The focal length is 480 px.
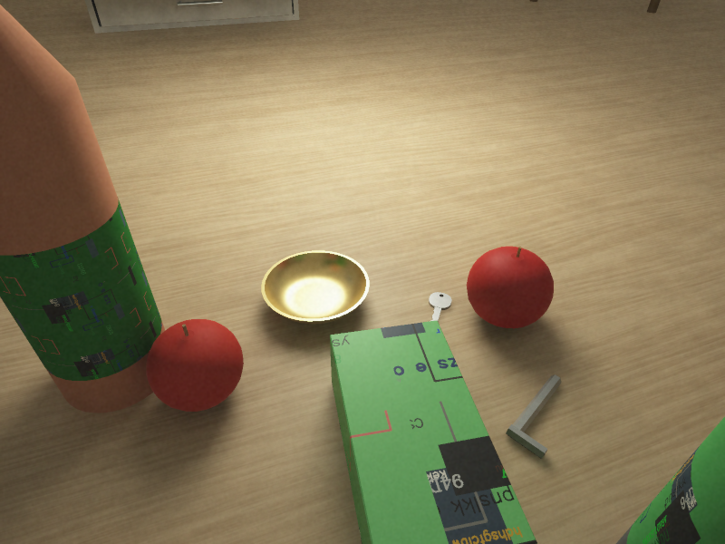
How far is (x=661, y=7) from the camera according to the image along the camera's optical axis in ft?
5.350

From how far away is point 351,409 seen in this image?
0.311m

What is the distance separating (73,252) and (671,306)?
52.0 centimetres

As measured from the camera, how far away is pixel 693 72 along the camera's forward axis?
3.505ft

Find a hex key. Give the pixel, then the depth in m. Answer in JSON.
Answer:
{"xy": [530, 415], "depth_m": 0.366}

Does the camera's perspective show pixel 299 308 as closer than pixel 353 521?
No

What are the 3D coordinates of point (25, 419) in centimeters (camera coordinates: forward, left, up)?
(36.7, 25.9, -11.3)

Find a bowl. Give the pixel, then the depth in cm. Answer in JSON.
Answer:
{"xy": [314, 286], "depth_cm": 48.5}

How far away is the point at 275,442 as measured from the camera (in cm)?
35.5

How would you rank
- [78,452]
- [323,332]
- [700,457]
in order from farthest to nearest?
[323,332], [78,452], [700,457]

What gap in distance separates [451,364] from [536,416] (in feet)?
0.307

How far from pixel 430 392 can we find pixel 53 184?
25.9cm

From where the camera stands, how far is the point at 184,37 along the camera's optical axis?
1.242m

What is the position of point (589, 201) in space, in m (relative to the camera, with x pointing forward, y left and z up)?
(0.630, -0.300, 0.093)

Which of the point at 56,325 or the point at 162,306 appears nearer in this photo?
the point at 56,325

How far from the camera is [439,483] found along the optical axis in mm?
273

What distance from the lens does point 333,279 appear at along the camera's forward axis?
19.39 inches

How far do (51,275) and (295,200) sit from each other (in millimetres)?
361

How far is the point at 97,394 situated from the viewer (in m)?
0.358
